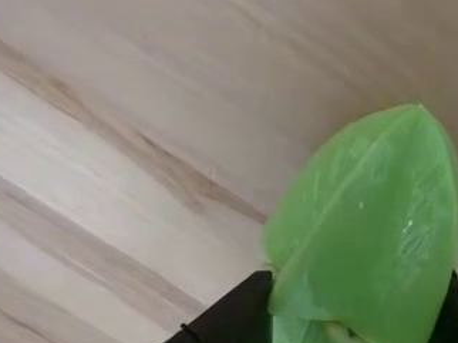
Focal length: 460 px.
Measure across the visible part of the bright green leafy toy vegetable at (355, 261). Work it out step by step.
Actual size: about 3.8 cm
Edge pixels: (268, 260), (453, 264)
Size in the image = sqrt((453 - 268)^2 + (264 - 260)^2) = 185 px
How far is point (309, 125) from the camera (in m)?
0.121
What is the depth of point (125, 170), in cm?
14.3
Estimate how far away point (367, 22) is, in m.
0.106
